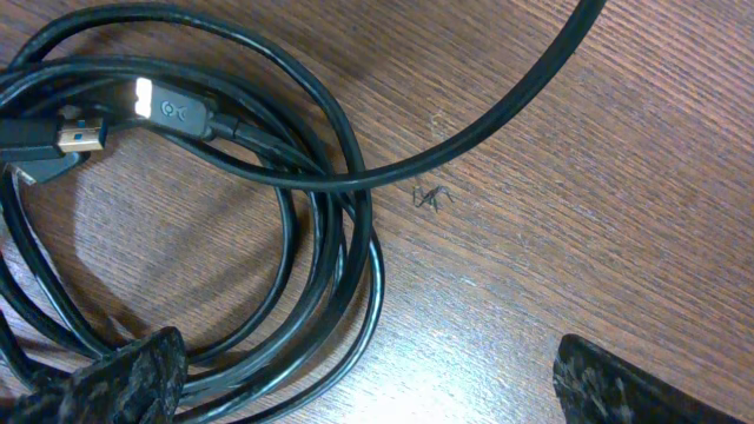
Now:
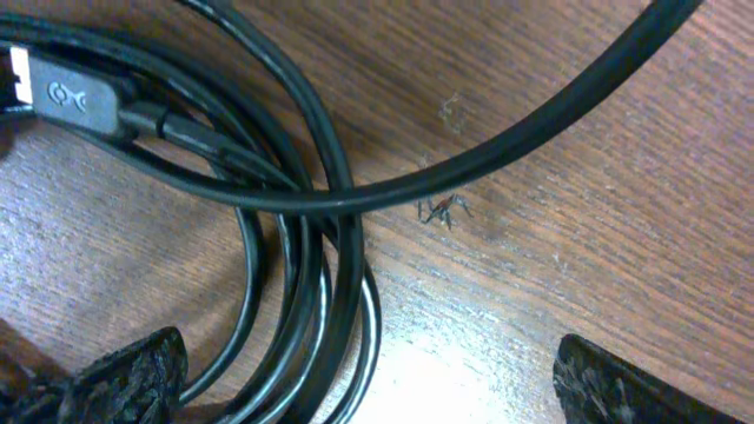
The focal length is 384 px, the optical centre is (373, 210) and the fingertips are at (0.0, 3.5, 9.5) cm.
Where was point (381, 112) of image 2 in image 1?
[385, 123]
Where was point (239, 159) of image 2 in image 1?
[286, 153]
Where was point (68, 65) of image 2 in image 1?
[177, 90]
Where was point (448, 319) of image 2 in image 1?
[436, 283]
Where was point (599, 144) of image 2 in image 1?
[548, 148]
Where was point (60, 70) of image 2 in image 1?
[172, 93]
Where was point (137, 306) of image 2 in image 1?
[198, 269]
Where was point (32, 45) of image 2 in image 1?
[153, 77]
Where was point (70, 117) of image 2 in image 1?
[173, 124]
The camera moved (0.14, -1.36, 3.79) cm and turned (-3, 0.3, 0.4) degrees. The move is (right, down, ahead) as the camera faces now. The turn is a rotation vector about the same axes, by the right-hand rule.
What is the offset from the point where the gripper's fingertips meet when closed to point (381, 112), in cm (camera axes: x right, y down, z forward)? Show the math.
Same point in image 1: (385, 123)
Lens distortion: small
With the camera's turn undone = (385, 123) rotated by (3, -0.3, -0.4) degrees = (382, 102)
Parallax in y = 102 - 112 = -10 px
Pixels from centre = 102 - 210 = -108 px
Depth = (focal length * move down - pixels from centre * move ahead) / parallax = (384 * (-1.36) - (-108) * 3.79) / (-10) = (-522.24 - (-409.32)) / (-10) = -112.92 / (-10) = 11.3 cm
Right of the camera = (x - centre x) * depth / focal length = (381 - 373) * 11.3 / 384 = 0.2 cm
Down from the camera = (y - centre y) * depth / focal length = (112 - 210) * 11.3 / 384 = -2.9 cm
From the fingertips = (right, down, depth) - fingertips = (0.2, -2.9, 11.3) - (0.0, 3.5, 9.5) = (0.2, -6.4, 1.8) cm
Would closing now pinch that exact spot? no
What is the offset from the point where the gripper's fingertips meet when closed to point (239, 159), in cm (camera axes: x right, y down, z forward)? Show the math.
Same point in image 1: (286, 153)
Lens distortion: small
With the camera's turn undone = (286, 153) rotated by (3, -0.3, -0.4) degrees = (283, 133)
Parallax in x = 283 - 239 = 44 px
Pixels from centre = 283 - 373 = -90 px
Depth = (focal length * move right - pixels from centre * move ahead) / parallax = (384 * 0.14 - (-90) * 3.79) / 44 = (53.76 - (-341.1)) / 44 = 394.86 / 44 = 9.0 cm
Right of the camera = (x - centre x) * depth / focal length = (239 - 373) * 9.0 / 384 = -3.1 cm
Down from the camera = (y - centre y) * depth / focal length = (159 - 210) * 9.0 / 384 = -1.2 cm
From the fingertips = (right, down, depth) - fingertips = (-3.1, -1.2, 9.0) - (0.0, 3.5, 9.5) = (-3.1, -4.7, -0.5) cm
Would closing now pinch that exact spot? no
